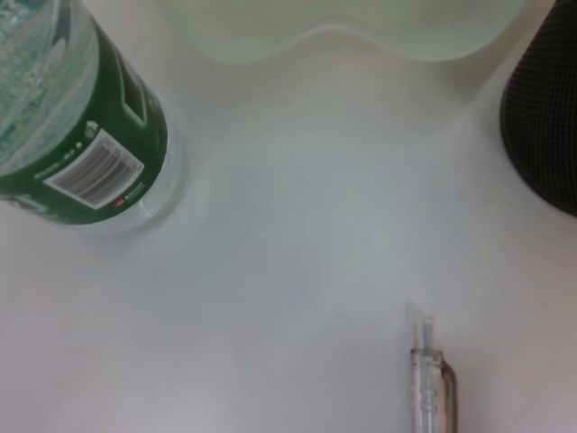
Input: From the viewpoint of this shot, is the bottle @ (x=77, y=117) under 30 centimetres away?
Output: Yes.
Input: Tell me: pixel (x=42, y=83) or pixel (x=269, y=268), which is nearer the camera?
Output: The closer one is pixel (x=42, y=83).
Input: Find the distance between the pen @ (x=430, y=379) and the camera.
Output: Close to 18.5 centimetres.
Input: Could you work out the distance between the bottle @ (x=77, y=117) and the pen @ (x=430, y=379)?
Output: Best guess: 13.6 centimetres.
Input: Which would the camera see as farther away: pixel (x=223, y=82) or pixel (x=105, y=150)?
Output: Pixel (x=223, y=82) is deeper.
